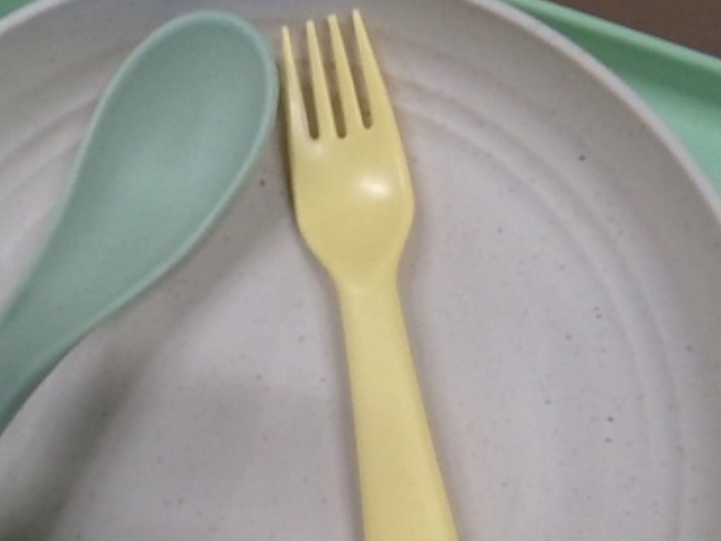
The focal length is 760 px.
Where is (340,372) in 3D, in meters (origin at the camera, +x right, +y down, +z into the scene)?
(-0.004, 0.021, 0.158)

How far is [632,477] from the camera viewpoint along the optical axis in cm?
15.3

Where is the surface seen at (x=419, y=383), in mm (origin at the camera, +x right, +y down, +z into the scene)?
(12, 24, 157)

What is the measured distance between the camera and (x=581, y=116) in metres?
0.16

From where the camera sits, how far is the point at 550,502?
15.2 centimetres

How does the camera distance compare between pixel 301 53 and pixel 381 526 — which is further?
pixel 301 53

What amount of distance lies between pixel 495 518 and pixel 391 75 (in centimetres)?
9.7

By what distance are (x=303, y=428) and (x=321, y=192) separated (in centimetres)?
5.0

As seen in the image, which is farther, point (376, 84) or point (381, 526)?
point (376, 84)

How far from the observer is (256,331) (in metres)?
0.16

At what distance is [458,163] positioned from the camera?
0.552 feet

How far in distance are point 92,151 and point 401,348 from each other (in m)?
0.07

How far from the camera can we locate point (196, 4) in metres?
0.16

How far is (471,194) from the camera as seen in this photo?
16.7cm

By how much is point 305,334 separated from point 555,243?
0.187 ft

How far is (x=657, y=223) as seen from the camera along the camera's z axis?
15.5cm

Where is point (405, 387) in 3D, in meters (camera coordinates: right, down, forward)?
(0.009, 0.024, 0.151)

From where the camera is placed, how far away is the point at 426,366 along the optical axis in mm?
159

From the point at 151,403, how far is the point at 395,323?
5.4 centimetres

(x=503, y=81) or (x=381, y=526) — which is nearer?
(x=381, y=526)

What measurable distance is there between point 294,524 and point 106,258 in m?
0.07
